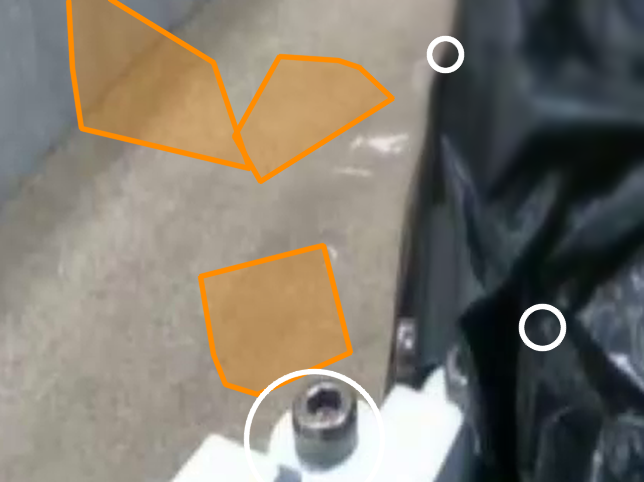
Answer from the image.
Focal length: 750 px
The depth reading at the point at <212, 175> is 57.5 cm.
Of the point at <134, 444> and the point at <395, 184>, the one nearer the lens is the point at <134, 444>.
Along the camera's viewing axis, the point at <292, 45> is 63.7 cm out.
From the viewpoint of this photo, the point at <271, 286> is 53.3 cm away.
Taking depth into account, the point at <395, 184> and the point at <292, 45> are 13.6 cm apart.
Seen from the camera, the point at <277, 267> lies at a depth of 54.0 cm.
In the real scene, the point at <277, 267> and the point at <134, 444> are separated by 12.6 cm, point to point.
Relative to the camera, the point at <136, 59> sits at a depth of 58.7 cm.
